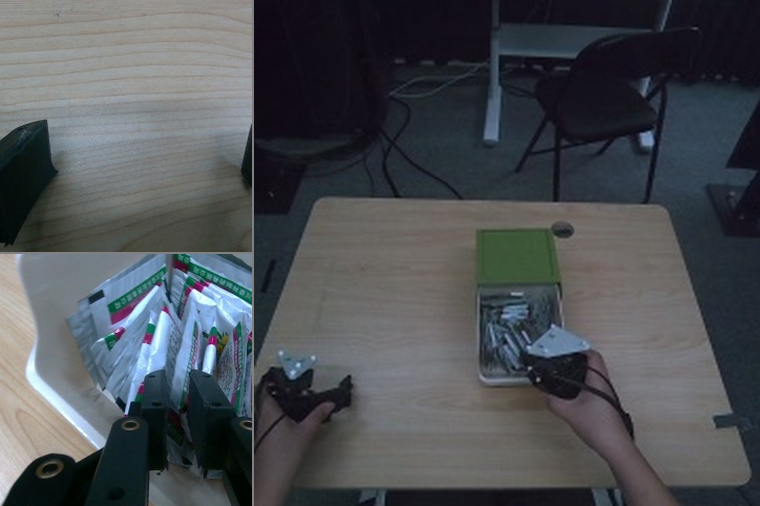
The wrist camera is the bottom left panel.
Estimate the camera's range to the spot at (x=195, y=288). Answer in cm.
14.9 centimetres
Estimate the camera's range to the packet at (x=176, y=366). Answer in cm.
12.0 centimetres
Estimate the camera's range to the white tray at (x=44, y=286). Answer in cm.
10.7 centimetres
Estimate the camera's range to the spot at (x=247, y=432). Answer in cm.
6.3 centimetres
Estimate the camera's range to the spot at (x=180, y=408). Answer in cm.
10.2 centimetres
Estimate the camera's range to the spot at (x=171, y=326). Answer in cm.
13.7 centimetres
